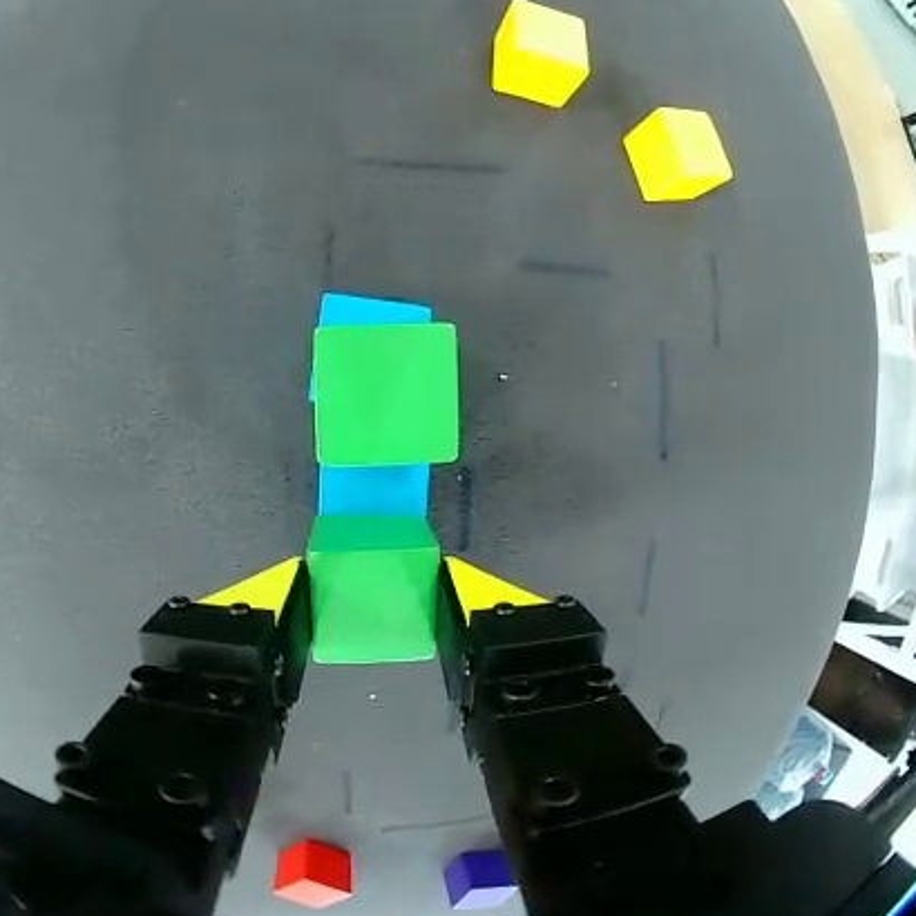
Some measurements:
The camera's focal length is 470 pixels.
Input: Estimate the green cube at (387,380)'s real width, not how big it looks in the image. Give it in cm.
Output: Approx. 2.9 cm.
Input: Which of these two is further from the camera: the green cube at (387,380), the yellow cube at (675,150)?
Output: The yellow cube.
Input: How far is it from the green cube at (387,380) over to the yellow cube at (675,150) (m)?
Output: Approx. 0.142 m.
